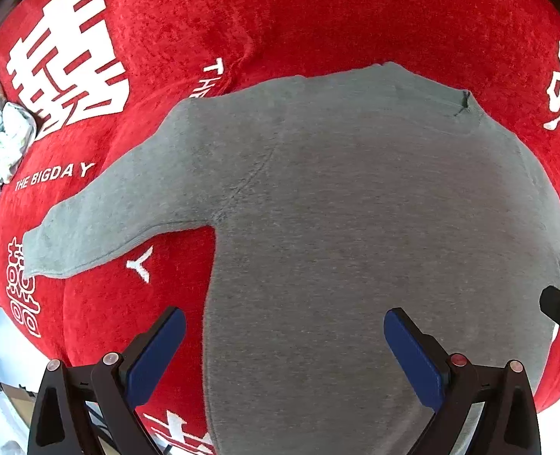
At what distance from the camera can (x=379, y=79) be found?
21.9cm

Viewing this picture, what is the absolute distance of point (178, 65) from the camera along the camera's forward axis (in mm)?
285

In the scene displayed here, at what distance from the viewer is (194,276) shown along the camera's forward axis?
7.34 inches

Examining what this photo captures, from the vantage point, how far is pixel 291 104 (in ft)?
0.705

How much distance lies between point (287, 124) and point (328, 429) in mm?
259

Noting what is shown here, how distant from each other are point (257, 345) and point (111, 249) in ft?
0.541

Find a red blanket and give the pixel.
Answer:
(320, 24)

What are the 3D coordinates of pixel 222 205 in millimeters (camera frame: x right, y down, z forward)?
(-45, -17, 183)

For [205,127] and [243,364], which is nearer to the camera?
[243,364]

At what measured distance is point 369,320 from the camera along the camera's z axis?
15.3 cm

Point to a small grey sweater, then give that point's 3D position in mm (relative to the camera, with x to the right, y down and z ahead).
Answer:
(358,227), at (59, 0, 174)

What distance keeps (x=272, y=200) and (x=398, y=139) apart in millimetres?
135

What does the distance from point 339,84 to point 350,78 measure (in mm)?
19

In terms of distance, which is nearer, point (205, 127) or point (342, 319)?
point (342, 319)

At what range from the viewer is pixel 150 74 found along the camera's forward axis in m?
0.304

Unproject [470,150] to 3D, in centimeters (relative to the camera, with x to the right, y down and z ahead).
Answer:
(21.1, -8.9, 19.3)

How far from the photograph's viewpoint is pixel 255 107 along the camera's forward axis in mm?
219

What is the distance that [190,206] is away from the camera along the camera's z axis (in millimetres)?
188
